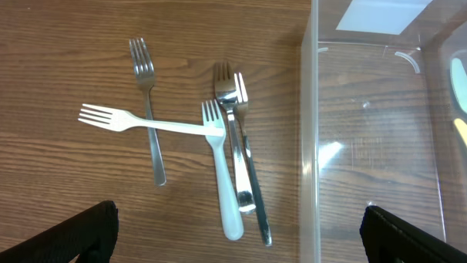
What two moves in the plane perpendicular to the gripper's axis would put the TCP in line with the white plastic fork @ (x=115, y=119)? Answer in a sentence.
To center the white plastic fork @ (x=115, y=119) on the tool axis, the gripper moves 6.0 in to the left and 2.2 in down.

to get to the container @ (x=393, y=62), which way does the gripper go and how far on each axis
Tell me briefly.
7.9 in to the right, 0.1 in up and 10.3 in forward.

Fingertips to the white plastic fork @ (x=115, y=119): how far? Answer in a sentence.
The white plastic fork @ (x=115, y=119) is 10.3 in away.

